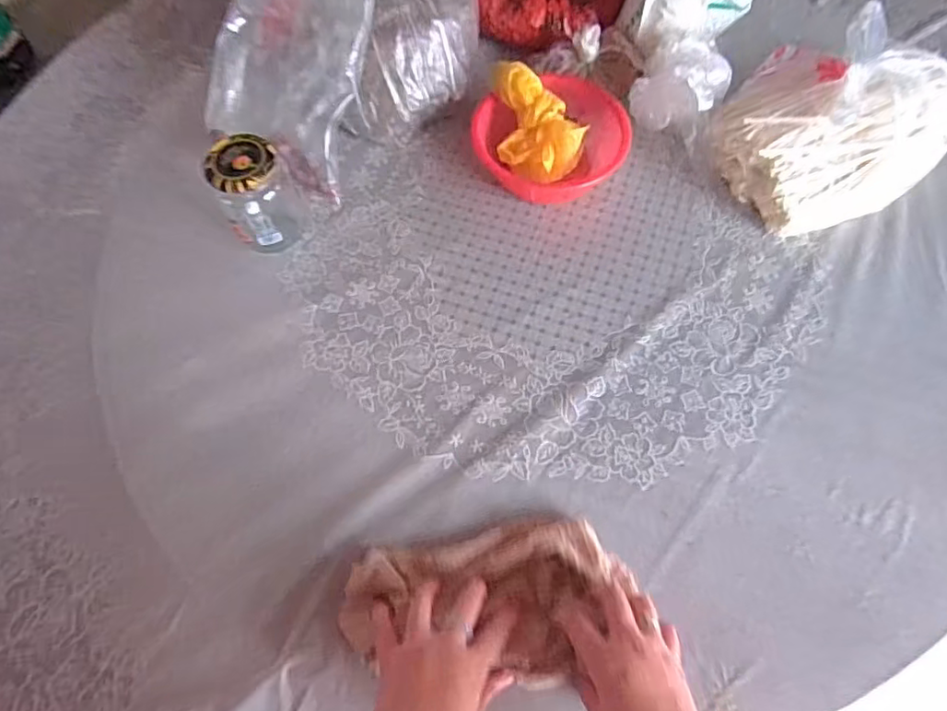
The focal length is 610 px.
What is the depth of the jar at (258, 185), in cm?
66.0
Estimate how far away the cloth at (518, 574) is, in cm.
52.2
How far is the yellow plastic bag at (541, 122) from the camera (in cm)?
71.4
